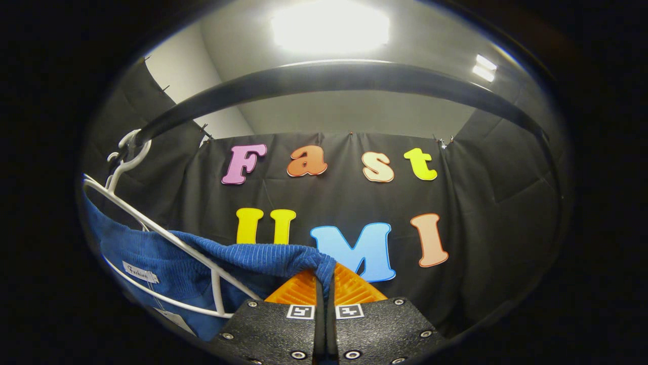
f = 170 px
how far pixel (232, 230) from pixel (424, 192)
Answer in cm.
Approx. 99.0 centimetres
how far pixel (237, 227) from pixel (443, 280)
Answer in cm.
Approx. 102.2 centimetres
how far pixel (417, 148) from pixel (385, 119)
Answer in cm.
Approx. 149.1 centimetres
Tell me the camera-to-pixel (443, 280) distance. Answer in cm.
Approx. 46.2 centimetres
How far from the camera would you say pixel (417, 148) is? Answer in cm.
Approx. 90.6 centimetres
